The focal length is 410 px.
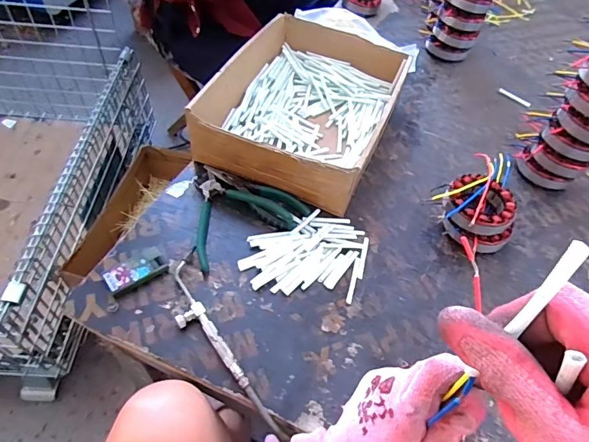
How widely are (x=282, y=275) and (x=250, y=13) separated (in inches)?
29.75

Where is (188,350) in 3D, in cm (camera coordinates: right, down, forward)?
(-11.1, 13.7, 43.6)

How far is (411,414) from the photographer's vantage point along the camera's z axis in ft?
0.836

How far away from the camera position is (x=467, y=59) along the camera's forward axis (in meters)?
0.855

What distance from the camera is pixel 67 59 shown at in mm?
1154

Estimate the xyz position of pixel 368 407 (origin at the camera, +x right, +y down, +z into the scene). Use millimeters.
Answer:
(50, 125, 278)

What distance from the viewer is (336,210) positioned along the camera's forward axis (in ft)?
1.849

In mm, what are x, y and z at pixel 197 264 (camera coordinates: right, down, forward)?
(-117, 52, 499)

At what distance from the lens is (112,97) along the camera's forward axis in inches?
40.64

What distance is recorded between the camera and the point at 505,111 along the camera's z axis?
0.755 meters

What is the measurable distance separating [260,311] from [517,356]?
345 mm

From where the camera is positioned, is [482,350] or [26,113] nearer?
[482,350]

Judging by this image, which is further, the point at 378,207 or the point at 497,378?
the point at 378,207

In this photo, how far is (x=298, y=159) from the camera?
19.71 inches

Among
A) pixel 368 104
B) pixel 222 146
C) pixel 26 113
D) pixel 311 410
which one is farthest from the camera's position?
pixel 26 113

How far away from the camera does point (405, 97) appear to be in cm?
75.5

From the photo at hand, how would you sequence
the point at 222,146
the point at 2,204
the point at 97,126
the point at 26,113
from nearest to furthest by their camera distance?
1. the point at 222,146
2. the point at 97,126
3. the point at 2,204
4. the point at 26,113

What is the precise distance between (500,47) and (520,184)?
1.389 ft

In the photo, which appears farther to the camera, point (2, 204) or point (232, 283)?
point (2, 204)

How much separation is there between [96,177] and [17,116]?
0.606m

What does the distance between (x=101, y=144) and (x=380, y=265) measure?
0.751 metres

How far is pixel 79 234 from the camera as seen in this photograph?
90.4cm

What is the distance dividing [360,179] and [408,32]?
19.05 inches
